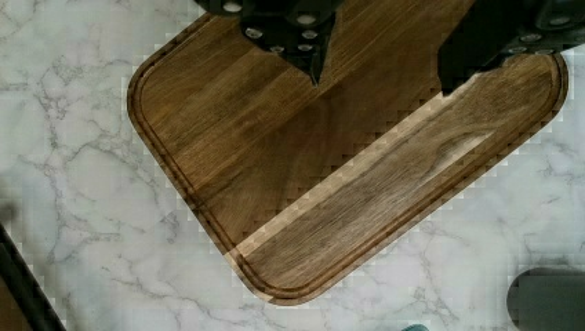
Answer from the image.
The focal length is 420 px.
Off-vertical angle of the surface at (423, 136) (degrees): 87
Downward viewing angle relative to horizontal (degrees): 81
